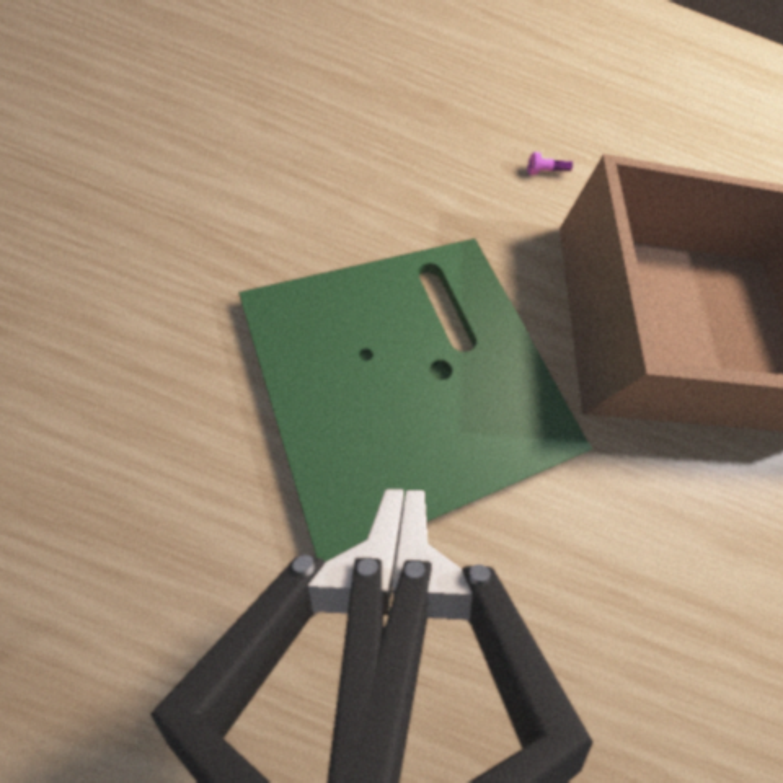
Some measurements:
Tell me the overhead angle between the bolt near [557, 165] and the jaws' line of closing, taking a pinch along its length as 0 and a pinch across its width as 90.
8°
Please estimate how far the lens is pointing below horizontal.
68°
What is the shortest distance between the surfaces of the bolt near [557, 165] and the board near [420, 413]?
9 centimetres
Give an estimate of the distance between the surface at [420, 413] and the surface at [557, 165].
23 centimetres
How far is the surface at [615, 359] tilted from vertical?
0°
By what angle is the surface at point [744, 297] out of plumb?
90°
